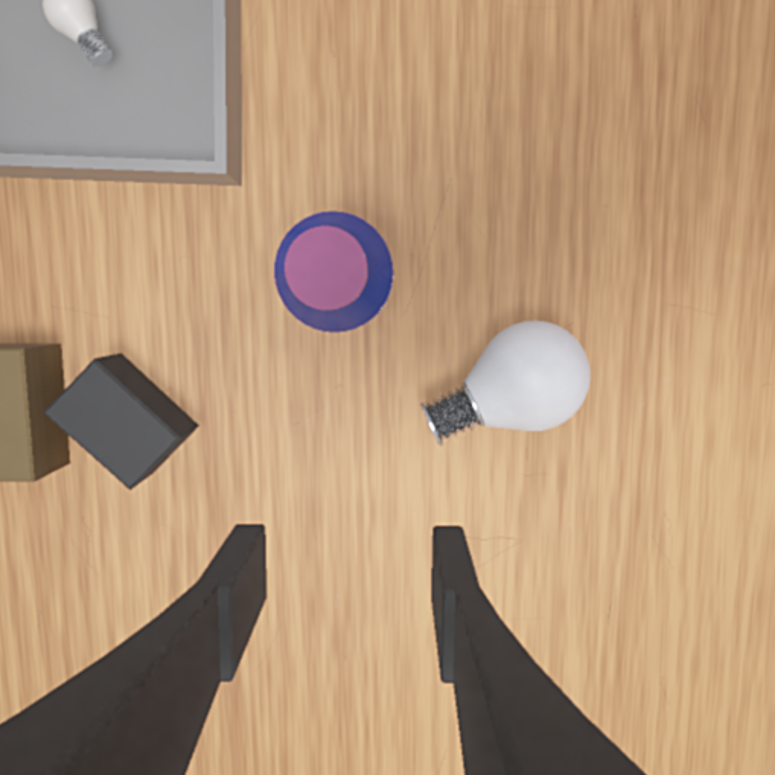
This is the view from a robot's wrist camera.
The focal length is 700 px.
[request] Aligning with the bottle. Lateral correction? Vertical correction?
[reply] left: 0.4 in and up: 2.8 in
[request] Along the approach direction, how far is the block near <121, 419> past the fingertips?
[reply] ~7.3 in
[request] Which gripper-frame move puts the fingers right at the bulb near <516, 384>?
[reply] right: 2.7 in, up: 0.7 in and forward: 6.8 in
